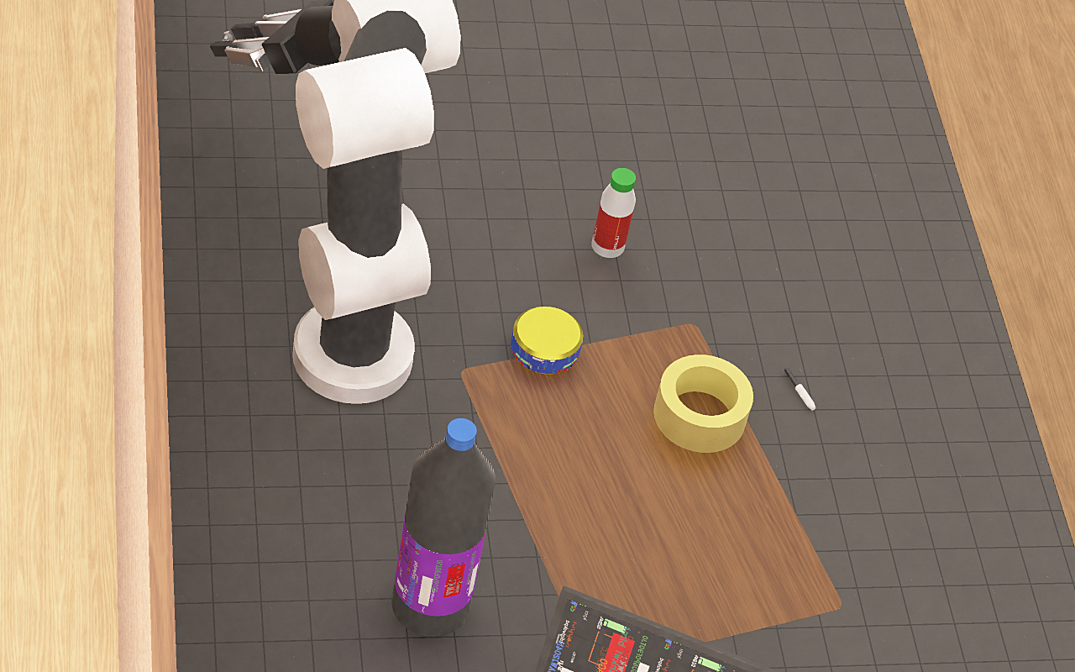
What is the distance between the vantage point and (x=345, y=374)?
2974 mm

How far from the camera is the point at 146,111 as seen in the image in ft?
8.167

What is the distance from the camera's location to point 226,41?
10.359 feet

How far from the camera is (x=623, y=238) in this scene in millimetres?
3181

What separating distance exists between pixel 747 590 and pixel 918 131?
0.829m

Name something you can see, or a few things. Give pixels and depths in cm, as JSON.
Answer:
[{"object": "plug", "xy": [800, 391], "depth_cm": 308.8}]

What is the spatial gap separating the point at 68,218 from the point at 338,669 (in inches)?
68.66

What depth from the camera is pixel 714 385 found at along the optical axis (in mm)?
3062

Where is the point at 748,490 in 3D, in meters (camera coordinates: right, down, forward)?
(0.249, 0.181, 2.987)

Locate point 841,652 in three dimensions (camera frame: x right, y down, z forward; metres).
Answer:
(0.341, 0.355, 2.853)

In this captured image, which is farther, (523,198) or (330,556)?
(523,198)

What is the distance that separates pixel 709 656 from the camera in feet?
8.528

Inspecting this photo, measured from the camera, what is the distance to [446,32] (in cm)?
295.5

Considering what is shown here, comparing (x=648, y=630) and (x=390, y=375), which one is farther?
(x=390, y=375)

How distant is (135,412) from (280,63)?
2.048ft

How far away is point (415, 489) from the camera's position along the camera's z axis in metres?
2.632

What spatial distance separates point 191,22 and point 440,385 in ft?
2.246

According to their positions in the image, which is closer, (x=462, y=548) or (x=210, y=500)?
(x=462, y=548)
